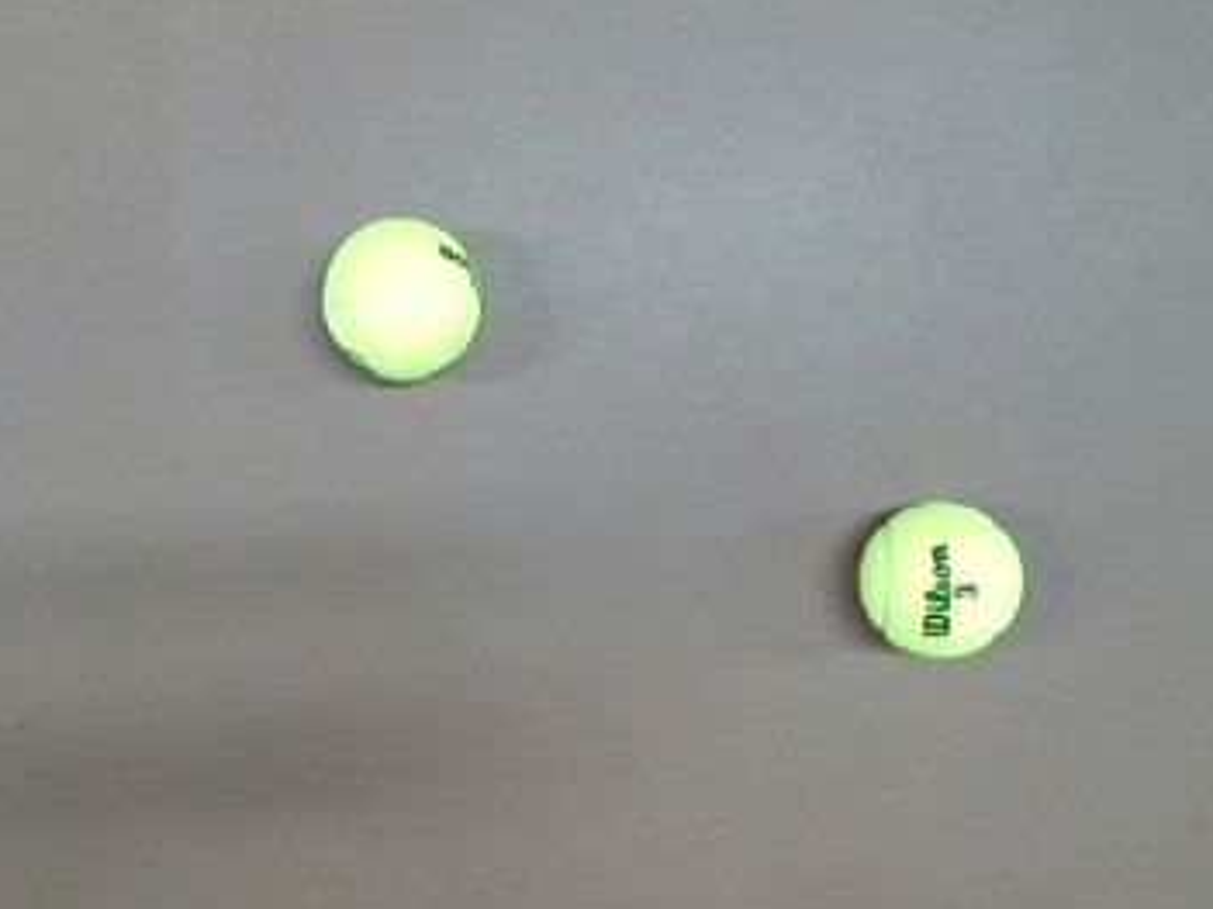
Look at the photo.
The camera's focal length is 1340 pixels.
The camera's distance to the yellow-green tennis ball at (402, 295) comes out to 54.8 cm.
The real width of the yellow-green tennis ball at (402, 295) is roughly 6.6 cm.
